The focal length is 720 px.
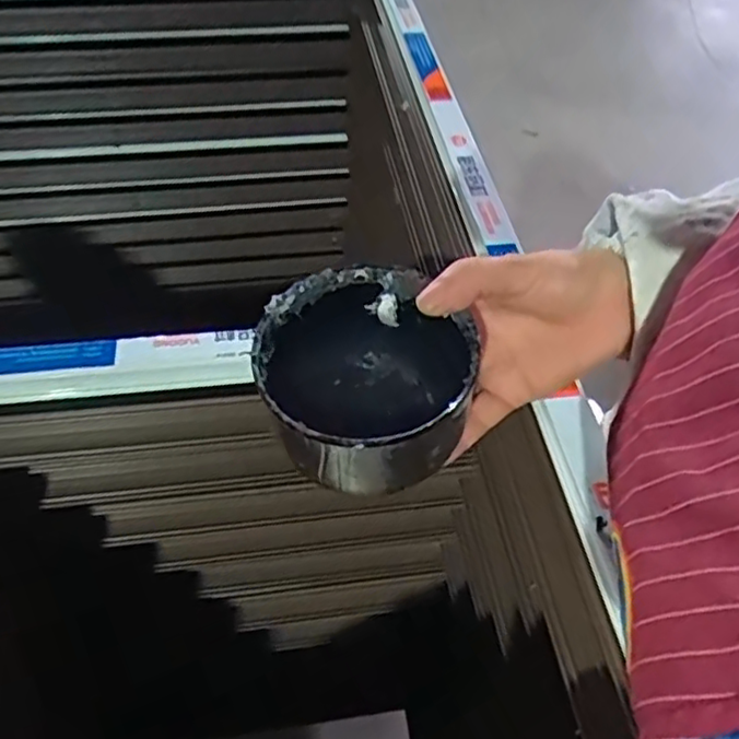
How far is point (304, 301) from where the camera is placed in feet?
1.163

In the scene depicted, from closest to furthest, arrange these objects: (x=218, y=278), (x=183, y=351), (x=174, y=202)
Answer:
(x=183, y=351) < (x=174, y=202) < (x=218, y=278)

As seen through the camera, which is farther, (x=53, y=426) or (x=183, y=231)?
(x=183, y=231)

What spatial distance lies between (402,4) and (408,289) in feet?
2.275

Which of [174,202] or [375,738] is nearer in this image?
[375,738]

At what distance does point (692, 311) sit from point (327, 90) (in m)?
1.104

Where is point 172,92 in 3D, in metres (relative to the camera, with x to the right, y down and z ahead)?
(-0.354, -0.497, 1.288)

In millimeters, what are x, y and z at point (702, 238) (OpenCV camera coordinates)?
(157, -62, 339)

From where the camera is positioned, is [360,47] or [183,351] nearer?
[183,351]

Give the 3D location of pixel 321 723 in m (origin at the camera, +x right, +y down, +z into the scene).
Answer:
(-0.077, 0.571, 1.160)

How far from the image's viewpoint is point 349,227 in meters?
1.591

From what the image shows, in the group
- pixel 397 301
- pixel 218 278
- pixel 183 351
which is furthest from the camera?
pixel 218 278

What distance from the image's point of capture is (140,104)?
1.296 metres

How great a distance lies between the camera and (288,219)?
148.9cm

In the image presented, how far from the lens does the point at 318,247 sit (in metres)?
1.585

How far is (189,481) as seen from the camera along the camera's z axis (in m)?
0.574

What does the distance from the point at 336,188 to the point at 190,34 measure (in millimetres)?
412

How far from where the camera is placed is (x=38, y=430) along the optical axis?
0.494 meters

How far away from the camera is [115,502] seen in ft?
1.882

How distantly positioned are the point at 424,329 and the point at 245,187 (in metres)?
1.141

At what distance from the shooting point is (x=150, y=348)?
471mm

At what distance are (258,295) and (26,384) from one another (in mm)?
1231

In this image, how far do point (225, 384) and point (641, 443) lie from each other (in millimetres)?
293
